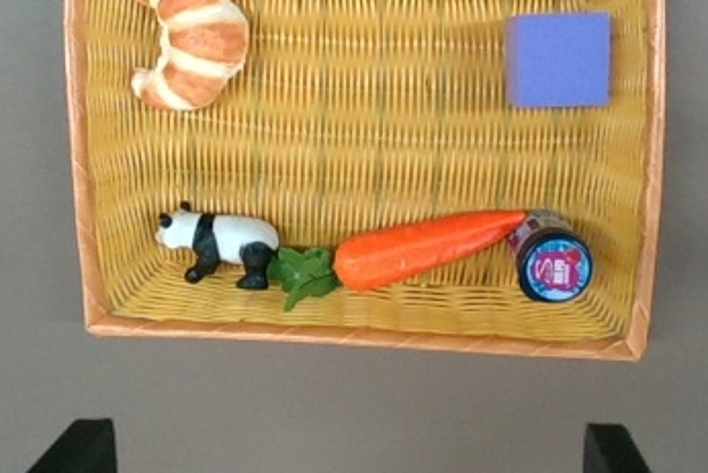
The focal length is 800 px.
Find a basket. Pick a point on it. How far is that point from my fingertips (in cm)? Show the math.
Where the fingertips would meet: pixel (349, 470), depth ≈ 16.4 cm
Basket: pixel (367, 119), depth ≈ 59.0 cm
Ahead = object depth - fingertip depth = 59.0 - 16.4 = 42.6 cm
Right of the fingertips ≈ -1.4 cm
Down from the fingertips ≈ -10.0 cm
Straight-line distance = √(ahead² + right² + down²) = √(42.6² + (-1.4)² + (-10.0)²) = 43.8 cm
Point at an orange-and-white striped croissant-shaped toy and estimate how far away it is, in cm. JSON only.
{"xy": [203, 27], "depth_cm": 53.5}
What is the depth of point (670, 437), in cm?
62.5
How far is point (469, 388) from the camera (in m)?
0.622
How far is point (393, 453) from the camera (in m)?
0.631
